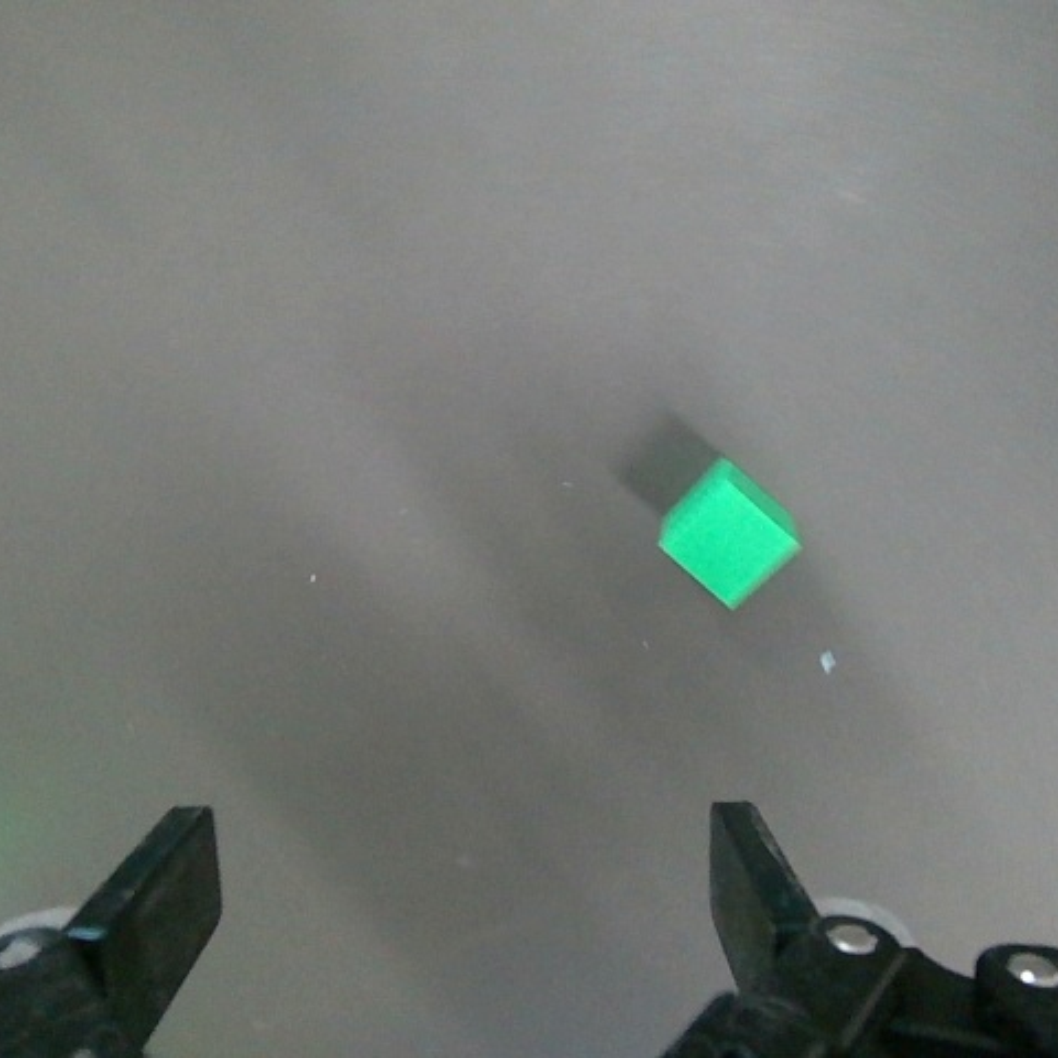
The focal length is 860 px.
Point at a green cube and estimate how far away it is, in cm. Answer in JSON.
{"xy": [730, 538], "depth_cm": 31.5}
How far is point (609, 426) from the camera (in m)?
0.336
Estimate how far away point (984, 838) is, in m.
0.357
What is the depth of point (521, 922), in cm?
42.2
